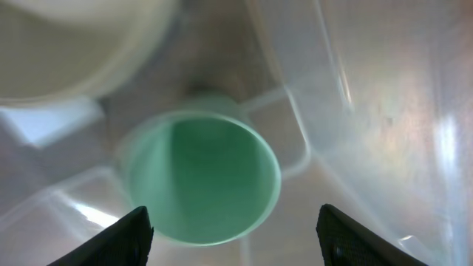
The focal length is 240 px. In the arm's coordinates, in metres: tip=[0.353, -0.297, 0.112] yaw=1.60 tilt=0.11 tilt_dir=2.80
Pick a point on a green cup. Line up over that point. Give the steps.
Green cup: at (202, 173)
Going straight down, the gripper lands at: (231, 128)
Gap right in the image ≈ -0.023 m
Gap up in the image ≈ -0.032 m
Image right, in the arm's axes = (cos(yaw), sin(yaw)) = (cos(1.60), sin(1.60)) = (-0.029, 1.000)
Image up, in the arm's axes = (-sin(yaw), cos(yaw)) = (-1.000, -0.029)
Move = gap right × image right + gap up × image up = -0.023 × (-0.029, 1.000) + (-0.032) × (-1.000, -0.029) = (0.033, -0.022) m
New position = tip + move = (0.353, -0.297) + (0.033, -0.022) = (0.386, -0.319) m
Distance to move = √(0.033² + (-0.022)²) = 0.040 m
Lined up to begin with (within 0.02 m)? 0.040 ≥ 0.02, so no
